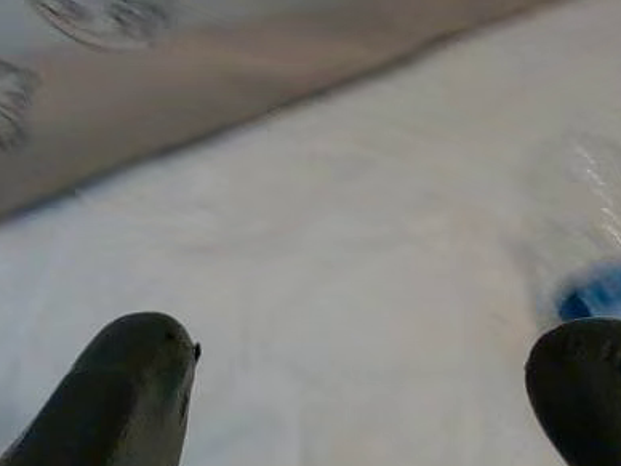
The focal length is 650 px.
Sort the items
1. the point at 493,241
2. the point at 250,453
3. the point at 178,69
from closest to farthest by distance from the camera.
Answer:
the point at 250,453, the point at 493,241, the point at 178,69

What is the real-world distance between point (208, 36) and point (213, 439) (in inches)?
13.30

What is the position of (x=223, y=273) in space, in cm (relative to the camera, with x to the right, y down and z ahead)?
(-5.3, 2.5, 40.0)

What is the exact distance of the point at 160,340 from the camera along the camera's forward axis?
0.092 meters

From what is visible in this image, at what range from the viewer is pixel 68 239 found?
428 millimetres

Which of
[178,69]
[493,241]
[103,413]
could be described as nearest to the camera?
[103,413]

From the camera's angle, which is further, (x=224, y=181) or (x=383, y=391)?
(x=224, y=181)

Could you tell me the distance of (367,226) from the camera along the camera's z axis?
1.452 feet

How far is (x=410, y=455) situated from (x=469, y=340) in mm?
82

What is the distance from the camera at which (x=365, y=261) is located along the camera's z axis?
0.409 m

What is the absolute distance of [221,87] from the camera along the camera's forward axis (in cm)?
53.8

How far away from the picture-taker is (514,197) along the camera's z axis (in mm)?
472

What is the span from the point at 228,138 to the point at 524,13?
0.533 metres

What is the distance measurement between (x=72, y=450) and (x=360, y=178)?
44.2cm

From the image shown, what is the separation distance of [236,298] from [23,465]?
317mm

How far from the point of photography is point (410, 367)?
33.4 cm

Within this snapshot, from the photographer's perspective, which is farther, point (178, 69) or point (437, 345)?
point (178, 69)

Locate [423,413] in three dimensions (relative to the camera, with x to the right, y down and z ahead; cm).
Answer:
(5.5, 8.8, 31.0)

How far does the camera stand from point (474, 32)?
0.822 meters

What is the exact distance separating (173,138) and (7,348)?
0.207 m

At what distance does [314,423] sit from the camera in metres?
0.309

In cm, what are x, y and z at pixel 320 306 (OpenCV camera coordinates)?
(0.6, 4.3, 37.3)

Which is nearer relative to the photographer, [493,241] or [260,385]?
[260,385]
